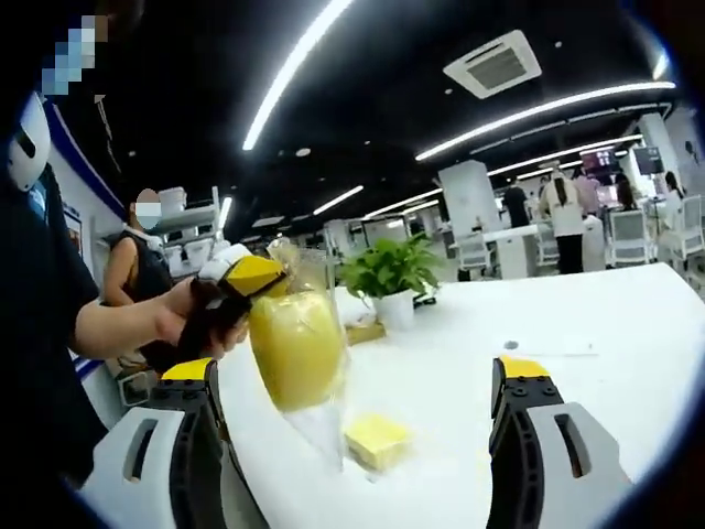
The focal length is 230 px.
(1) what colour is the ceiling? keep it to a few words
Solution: black
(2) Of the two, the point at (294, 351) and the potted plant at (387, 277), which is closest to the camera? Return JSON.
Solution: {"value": "point at (294, 351)"}
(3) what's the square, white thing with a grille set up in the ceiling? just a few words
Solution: an air conditioning unit
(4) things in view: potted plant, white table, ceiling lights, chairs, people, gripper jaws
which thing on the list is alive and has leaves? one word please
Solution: plant
